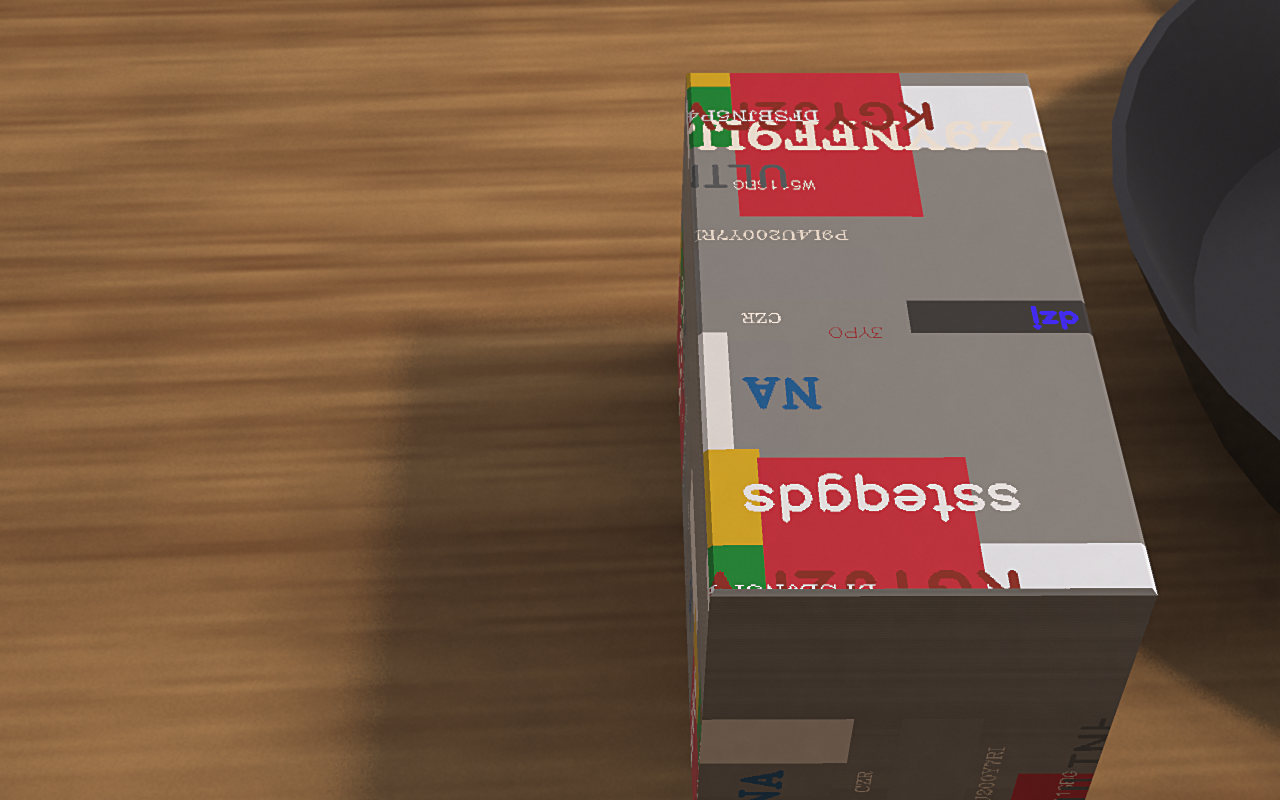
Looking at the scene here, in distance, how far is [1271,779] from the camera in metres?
0.346

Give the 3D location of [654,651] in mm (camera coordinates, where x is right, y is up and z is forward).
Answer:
(3, -50, 365)

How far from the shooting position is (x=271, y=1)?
512 millimetres

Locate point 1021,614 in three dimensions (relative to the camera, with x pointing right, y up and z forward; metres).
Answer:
(0.058, -0.033, 0.283)

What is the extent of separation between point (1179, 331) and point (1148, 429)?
4.8 centimetres

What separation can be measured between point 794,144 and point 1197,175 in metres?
0.138

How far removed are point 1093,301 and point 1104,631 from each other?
16.2cm

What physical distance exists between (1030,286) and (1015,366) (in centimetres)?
2.0

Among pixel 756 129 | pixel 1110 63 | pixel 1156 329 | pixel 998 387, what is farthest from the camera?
pixel 1110 63

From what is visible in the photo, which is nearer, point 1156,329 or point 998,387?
point 998,387

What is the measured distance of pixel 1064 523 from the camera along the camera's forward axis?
0.947 ft

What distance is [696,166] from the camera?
34.7 centimetres

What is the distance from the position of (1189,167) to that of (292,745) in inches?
9.71

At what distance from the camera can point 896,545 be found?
0.936ft

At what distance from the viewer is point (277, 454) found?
39.9 cm

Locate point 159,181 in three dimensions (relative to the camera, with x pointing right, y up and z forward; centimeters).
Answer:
(-11.9, 5.4, 46.0)

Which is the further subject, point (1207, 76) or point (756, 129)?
point (1207, 76)

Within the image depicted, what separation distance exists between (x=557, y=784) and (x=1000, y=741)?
0.277ft

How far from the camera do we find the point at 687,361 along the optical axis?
36.2 cm

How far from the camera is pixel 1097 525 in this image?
0.288 meters

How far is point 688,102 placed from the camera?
0.361 metres

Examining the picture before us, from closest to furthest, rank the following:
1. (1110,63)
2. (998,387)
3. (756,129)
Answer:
1. (998,387)
2. (756,129)
3. (1110,63)

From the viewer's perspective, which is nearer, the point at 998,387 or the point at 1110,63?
the point at 998,387
